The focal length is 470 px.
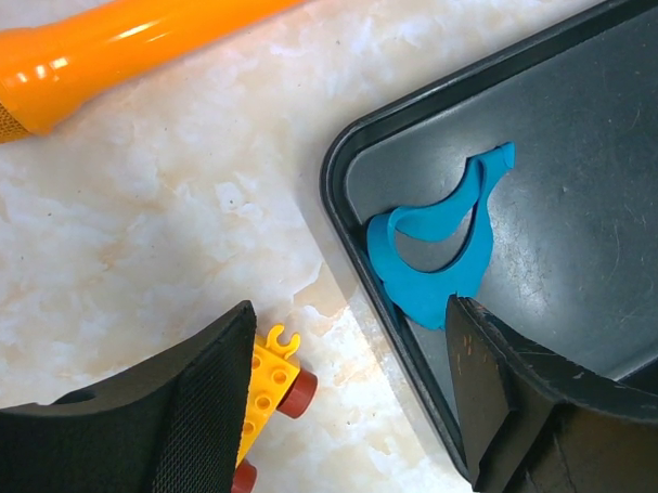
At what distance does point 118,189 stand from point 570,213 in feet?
0.89

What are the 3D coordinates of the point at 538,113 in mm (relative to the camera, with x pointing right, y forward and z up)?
(130, 282, 83)

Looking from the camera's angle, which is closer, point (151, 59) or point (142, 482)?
point (142, 482)

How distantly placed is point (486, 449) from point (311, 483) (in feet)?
0.70

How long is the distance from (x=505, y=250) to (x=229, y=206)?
170 millimetres

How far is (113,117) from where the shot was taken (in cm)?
26.3

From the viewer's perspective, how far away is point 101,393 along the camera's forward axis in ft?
0.26

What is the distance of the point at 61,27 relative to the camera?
224 mm

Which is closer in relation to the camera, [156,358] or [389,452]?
[156,358]

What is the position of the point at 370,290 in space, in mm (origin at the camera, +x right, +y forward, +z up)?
(24, 263, -25)

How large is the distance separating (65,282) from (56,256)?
0.01 metres

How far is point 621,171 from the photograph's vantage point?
289 mm

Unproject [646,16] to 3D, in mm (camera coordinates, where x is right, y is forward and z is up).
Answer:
(203, 284, 147)

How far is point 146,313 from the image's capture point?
27.1cm

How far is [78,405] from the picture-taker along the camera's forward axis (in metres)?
0.07

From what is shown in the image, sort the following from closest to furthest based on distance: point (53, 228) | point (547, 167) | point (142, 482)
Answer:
point (142, 482) → point (53, 228) → point (547, 167)

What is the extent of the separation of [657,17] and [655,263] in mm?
159

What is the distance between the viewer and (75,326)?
10.57 inches

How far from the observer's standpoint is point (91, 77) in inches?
9.08

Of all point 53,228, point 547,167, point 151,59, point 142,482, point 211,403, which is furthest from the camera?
point 547,167

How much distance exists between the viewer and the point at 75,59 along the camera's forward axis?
22.4cm

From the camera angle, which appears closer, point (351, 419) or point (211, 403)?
point (211, 403)

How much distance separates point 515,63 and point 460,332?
202mm
